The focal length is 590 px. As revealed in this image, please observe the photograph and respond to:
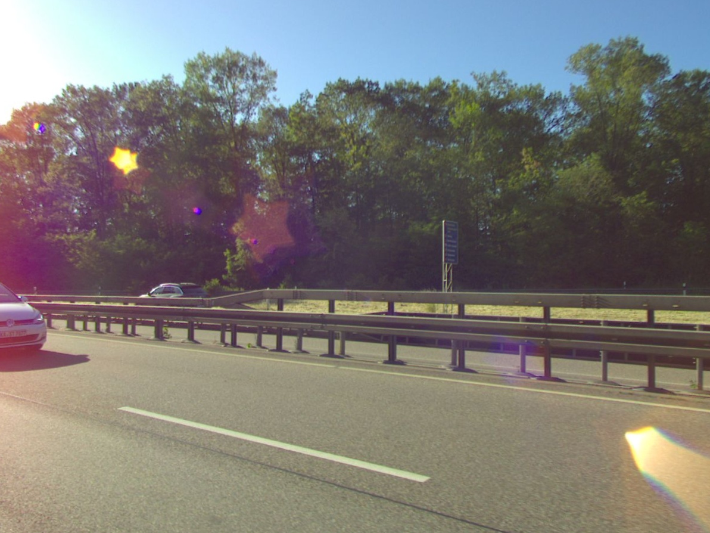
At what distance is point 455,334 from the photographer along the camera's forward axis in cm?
906

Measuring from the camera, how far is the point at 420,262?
181ft

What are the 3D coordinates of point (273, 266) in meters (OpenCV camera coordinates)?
(-7.72, -0.01, 55.55)

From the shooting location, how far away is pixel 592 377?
38.3 feet

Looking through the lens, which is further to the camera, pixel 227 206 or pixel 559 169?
pixel 227 206

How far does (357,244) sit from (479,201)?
1821cm

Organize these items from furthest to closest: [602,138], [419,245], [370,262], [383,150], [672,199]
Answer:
[383,150], [602,138], [672,199], [370,262], [419,245]

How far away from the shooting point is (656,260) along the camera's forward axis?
168 ft

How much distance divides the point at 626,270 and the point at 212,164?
45.0 m

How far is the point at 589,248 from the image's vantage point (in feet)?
167

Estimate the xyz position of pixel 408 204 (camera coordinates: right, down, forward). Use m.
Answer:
(5.25, -6.05, 60.47)

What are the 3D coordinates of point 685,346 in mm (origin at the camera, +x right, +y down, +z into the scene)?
(3924, 922, 7418)

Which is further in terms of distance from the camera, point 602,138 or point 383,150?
point 383,150

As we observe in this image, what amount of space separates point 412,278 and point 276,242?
13.2 metres

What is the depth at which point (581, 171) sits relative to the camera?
176 feet

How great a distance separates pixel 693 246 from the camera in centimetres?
5186

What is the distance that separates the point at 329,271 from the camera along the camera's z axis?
178 ft

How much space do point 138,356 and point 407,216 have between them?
6356 centimetres

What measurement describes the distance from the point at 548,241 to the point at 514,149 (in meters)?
34.2

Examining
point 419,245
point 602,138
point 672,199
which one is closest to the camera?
point 419,245

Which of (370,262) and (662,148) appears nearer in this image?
(370,262)

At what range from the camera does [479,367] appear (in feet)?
41.7

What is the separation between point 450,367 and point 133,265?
58358mm
